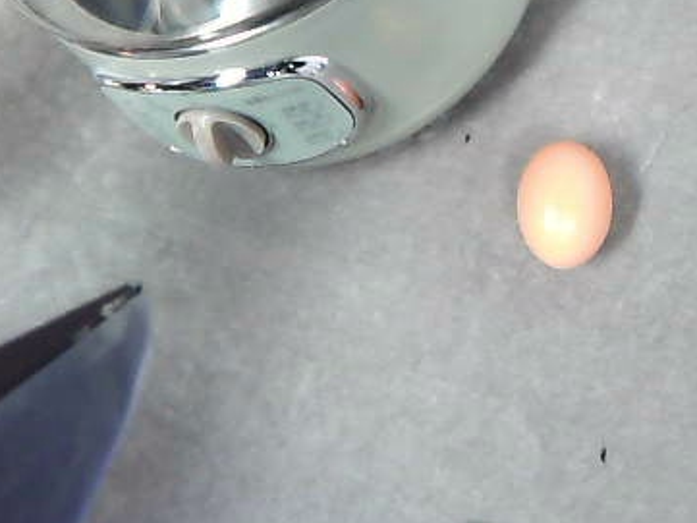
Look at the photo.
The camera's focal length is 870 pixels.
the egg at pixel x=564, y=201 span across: 41 millimeters.
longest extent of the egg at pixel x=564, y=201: 57 millimeters.
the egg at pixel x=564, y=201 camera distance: 377 millimeters.
